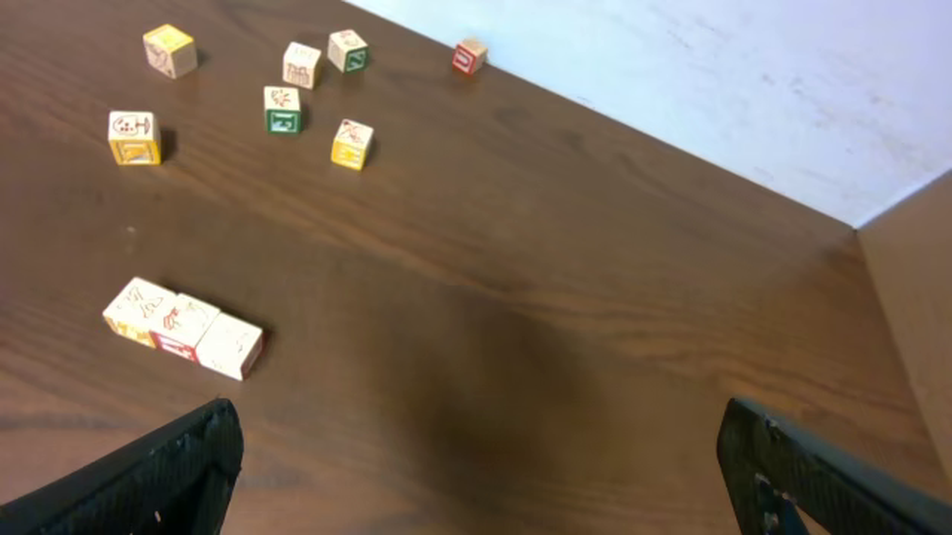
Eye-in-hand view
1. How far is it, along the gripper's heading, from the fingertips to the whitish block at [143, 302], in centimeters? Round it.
20
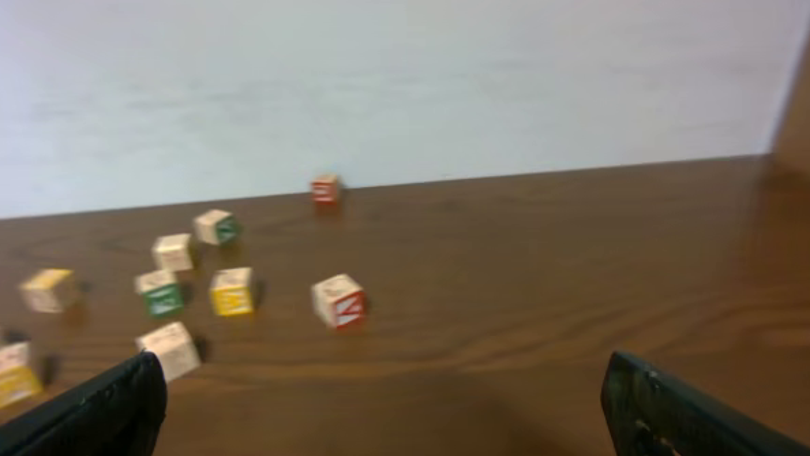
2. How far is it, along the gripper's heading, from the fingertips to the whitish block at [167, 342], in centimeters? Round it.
19
